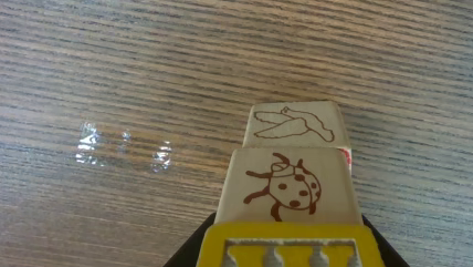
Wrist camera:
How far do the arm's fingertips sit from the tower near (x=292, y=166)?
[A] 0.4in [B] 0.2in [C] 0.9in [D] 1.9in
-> [C]
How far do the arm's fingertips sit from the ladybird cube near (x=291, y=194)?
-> 1.0in
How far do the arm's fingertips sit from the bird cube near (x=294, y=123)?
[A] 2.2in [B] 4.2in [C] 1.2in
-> [C]
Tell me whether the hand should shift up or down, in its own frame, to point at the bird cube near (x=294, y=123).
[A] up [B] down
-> [A]
